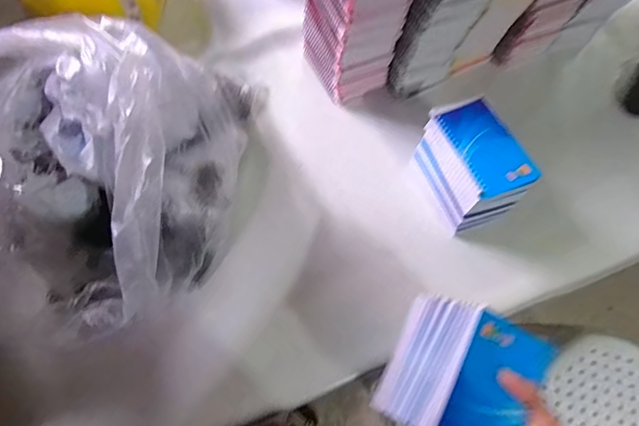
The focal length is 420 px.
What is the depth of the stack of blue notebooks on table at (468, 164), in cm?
57.7
